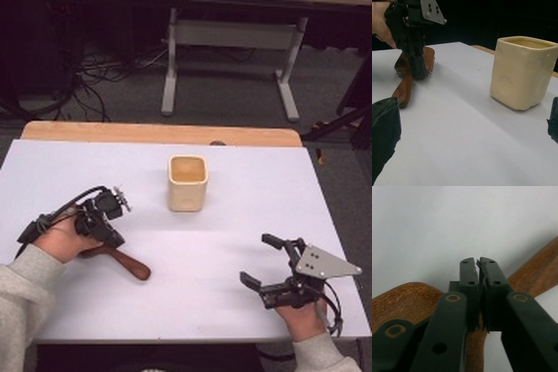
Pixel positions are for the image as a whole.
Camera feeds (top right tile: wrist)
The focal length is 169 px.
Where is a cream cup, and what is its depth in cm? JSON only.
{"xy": [523, 71], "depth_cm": 25.1}
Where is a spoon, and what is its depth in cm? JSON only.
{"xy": [406, 84], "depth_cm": 30.3}
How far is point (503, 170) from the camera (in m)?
0.187
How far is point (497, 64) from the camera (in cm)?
28.7
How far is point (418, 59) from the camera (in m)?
0.325
